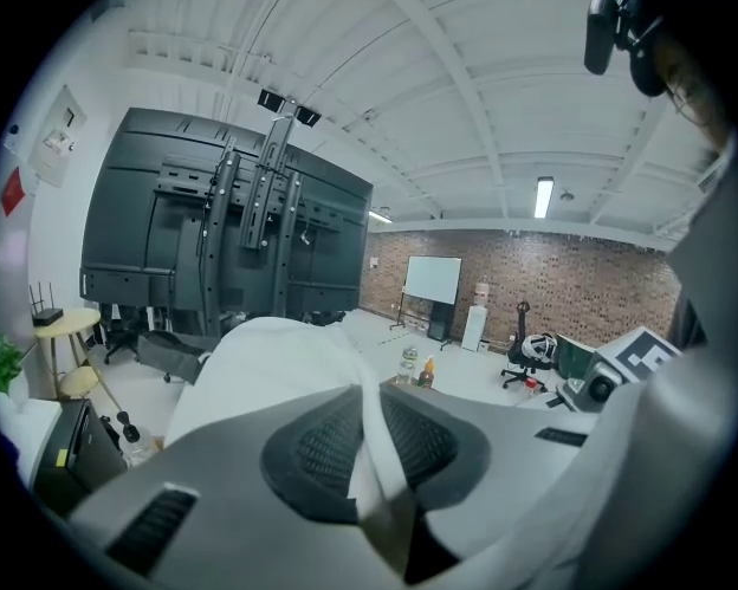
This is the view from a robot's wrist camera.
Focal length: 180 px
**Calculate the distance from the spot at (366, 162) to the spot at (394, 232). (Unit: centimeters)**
282.4 centimeters

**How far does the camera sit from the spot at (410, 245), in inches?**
183.5 inches

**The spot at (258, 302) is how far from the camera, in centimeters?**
57.9 centimeters

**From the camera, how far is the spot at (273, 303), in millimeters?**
556 millimeters

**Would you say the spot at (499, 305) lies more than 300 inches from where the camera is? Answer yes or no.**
no

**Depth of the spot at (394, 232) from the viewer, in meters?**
5.014 meters

